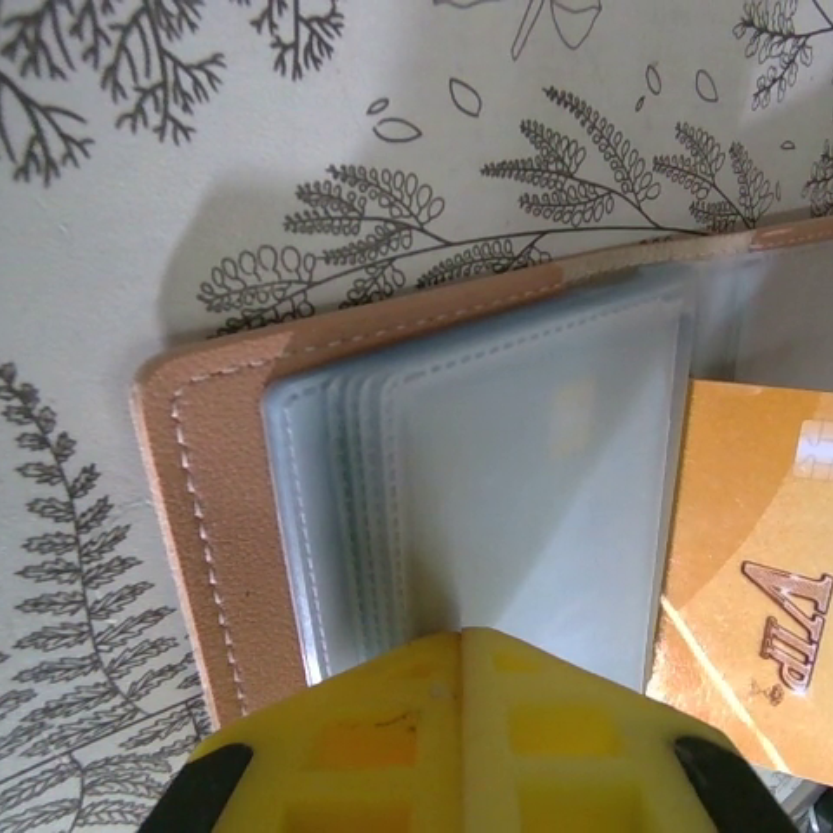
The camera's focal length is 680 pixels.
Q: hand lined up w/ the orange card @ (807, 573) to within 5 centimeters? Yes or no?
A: No.
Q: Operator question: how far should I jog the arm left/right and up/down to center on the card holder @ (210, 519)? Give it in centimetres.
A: I'd say 2.7 centimeters left and 3.1 centimeters up.
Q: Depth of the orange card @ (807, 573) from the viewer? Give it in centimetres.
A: The orange card @ (807, 573) sits about 11.6 centimeters away.
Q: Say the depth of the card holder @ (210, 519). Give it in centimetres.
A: Its depth is about 7.2 centimeters.
